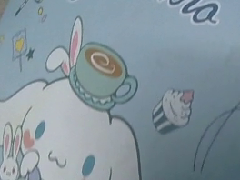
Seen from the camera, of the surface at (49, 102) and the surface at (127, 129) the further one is the surface at (49, 102).
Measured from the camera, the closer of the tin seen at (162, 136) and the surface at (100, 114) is the tin seen at (162, 136).
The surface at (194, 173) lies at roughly 101 mm from the camera.
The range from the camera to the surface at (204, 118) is 104 mm.
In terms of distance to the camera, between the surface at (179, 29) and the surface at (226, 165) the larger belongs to the surface at (179, 29).
